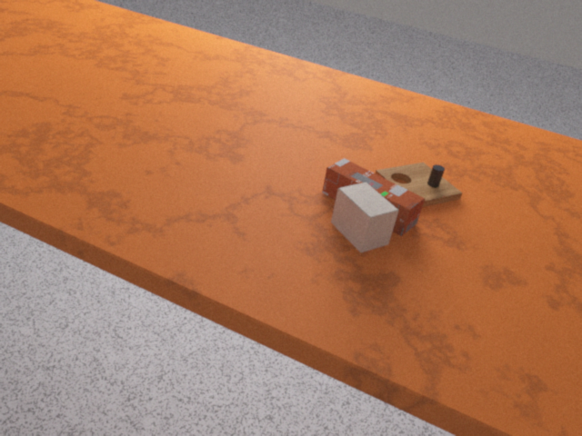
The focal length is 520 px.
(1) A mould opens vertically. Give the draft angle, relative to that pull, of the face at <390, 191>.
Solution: 90 degrees.
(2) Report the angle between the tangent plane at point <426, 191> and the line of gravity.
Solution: 89 degrees.
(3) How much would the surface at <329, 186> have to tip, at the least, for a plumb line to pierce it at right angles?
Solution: 90 degrees.
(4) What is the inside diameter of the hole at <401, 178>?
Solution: 29 millimetres.
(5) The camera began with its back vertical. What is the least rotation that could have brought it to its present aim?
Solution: 35 degrees.
